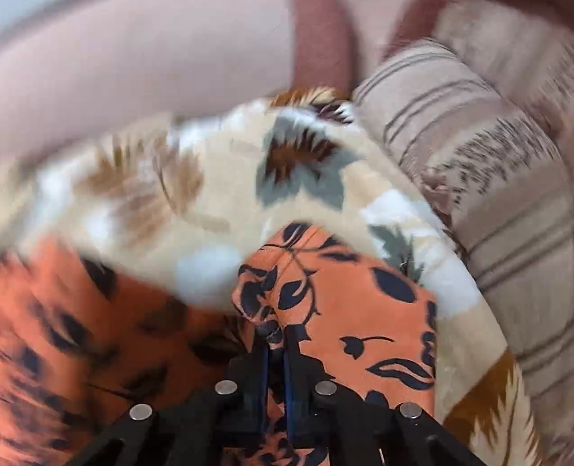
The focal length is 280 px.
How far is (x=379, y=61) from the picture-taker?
0.313 meters

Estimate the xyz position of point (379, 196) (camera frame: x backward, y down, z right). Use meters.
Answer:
(-0.213, -0.030, 0.074)

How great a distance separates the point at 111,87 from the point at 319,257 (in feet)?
1.032

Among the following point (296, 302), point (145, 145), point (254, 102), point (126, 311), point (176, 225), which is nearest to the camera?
point (126, 311)

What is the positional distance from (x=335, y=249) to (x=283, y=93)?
246mm

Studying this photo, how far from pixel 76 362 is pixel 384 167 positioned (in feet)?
0.893

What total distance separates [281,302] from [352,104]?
0.972ft

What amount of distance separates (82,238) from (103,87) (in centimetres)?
20.8

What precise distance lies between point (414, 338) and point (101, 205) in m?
0.259

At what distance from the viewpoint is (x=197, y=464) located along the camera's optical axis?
43 millimetres

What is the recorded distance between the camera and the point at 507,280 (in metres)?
0.155

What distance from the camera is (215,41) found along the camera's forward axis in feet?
0.874

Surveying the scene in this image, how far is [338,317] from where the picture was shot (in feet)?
0.492

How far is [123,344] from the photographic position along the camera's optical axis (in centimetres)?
9.9

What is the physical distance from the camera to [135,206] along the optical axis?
204 millimetres

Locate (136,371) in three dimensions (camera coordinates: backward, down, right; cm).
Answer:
(-9.7, 6.0, -6.6)

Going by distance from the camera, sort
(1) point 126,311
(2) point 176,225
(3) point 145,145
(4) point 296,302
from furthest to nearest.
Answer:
(3) point 145,145 > (2) point 176,225 > (4) point 296,302 > (1) point 126,311

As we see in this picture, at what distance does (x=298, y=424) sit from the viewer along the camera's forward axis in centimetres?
6.3

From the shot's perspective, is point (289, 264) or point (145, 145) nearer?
point (289, 264)

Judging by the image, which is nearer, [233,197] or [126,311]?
[126,311]

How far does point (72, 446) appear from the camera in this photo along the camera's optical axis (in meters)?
0.056

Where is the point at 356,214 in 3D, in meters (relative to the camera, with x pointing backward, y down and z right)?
(-0.208, -0.015, 0.053)

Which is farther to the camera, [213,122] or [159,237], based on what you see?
[213,122]
